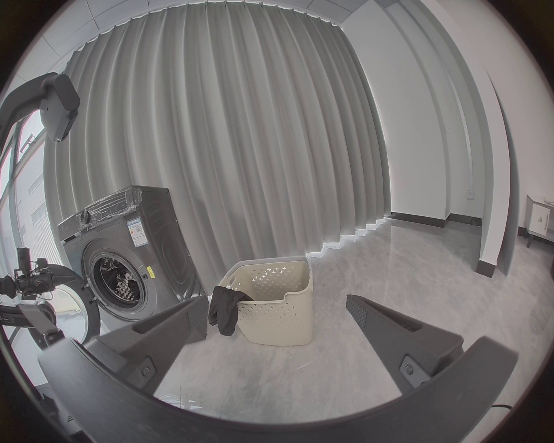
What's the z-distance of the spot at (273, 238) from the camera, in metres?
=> 1.136
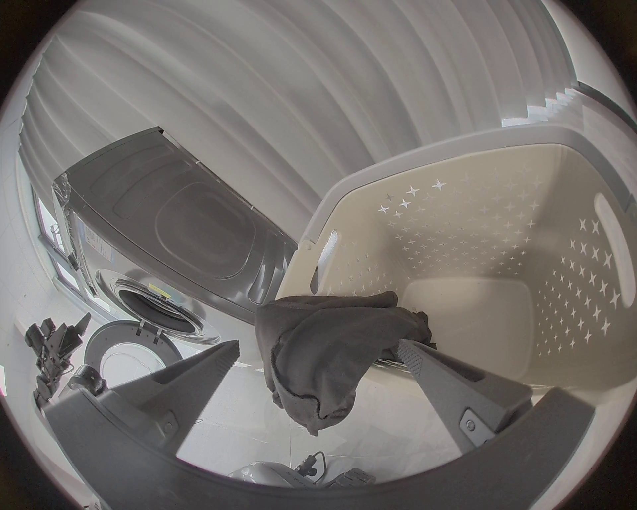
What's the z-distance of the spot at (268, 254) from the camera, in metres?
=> 0.546
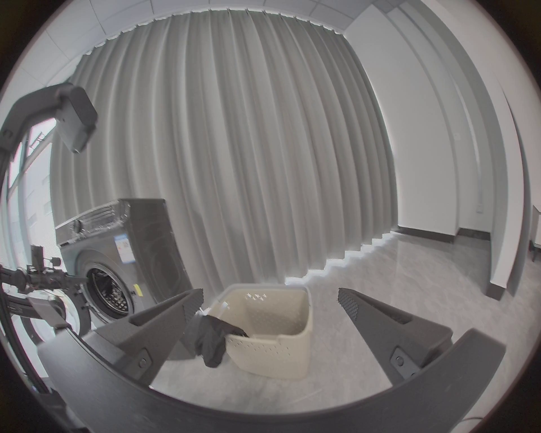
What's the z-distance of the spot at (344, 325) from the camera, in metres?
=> 0.617
